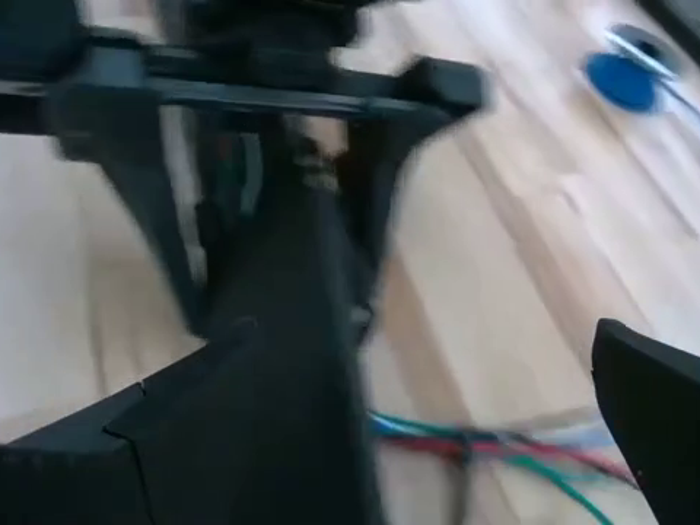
<question>Work out which of the surface at (56, 180) and the surface at (302, 159) is closer to the camera.</question>
<answer>The surface at (302, 159)</answer>
<question>Where along the depth axis is the surface at (683, 493), counting from the camera? (Unit: cm)</question>
<answer>Around 7.2 centimetres</answer>
<question>Distance between the surface at (264, 301) and the surface at (56, 180) please
(Unit: cm)</question>
<answer>Around 13.1 centimetres</answer>
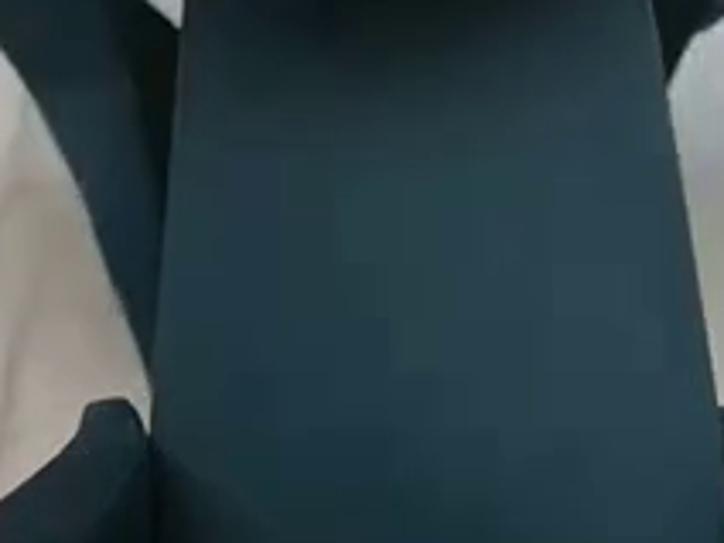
<question>Work out which of the surface at (630, 336) and the surface at (22, 59) is closer to the camera.</question>
<answer>The surface at (630, 336)</answer>
<question>Where along the depth axis is the surface at (561, 408), counting from the camera? (Unit: cm)</question>
<answer>Around 9.8 centimetres</answer>
<question>Distance between the surface at (630, 336) and the surface at (22, 59) please
(Unit: cm)</question>
<answer>Around 9.8 centimetres</answer>
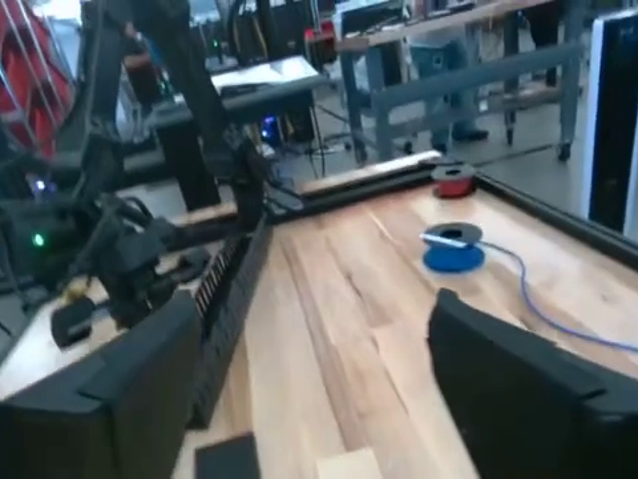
<question>Work out which of the surface at (164, 229) and the surface at (166, 61) is closer to the camera.</question>
<answer>The surface at (164, 229)</answer>
<question>Where along the depth axis is the surface at (346, 301), counting from the camera? (Unit: cm)</question>
<answer>Around 49.9 centimetres</answer>
<question>Distance between the surface at (281, 76) and the surface at (374, 75) please
(Unit: cm)</question>
<answer>Around 144.5 centimetres</answer>
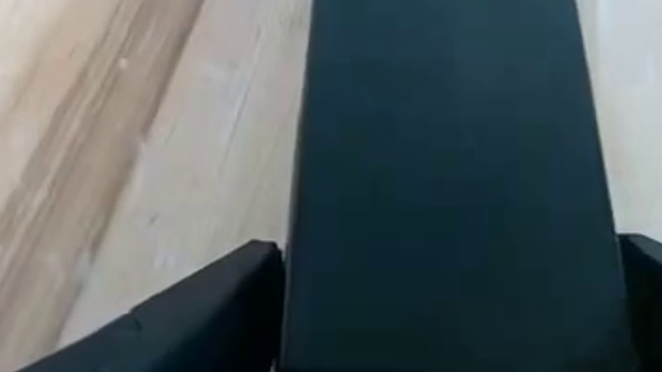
<question>Work out which of the surface at (418, 143) and the surface at (19, 104) is closer to the camera.</question>
<answer>The surface at (418, 143)</answer>
<question>Where along the depth axis is the surface at (27, 295), counting from the camera? (Unit: cm)</question>
<answer>Around 12.9 centimetres</answer>
<question>Distance between the surface at (362, 217) and the surface at (555, 38) please
(Unit: cm)</question>
<answer>Around 5.0 centimetres</answer>
